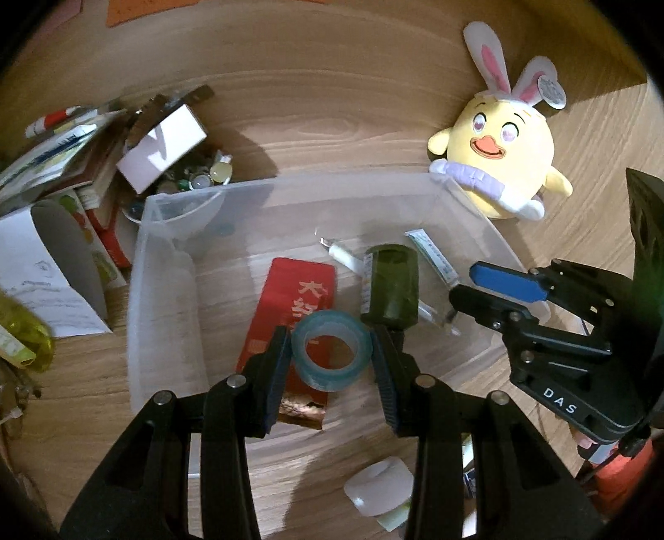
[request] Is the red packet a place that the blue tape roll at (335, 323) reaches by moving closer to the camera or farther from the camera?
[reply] Farther.
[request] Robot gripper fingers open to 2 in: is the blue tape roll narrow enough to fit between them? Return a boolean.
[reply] True
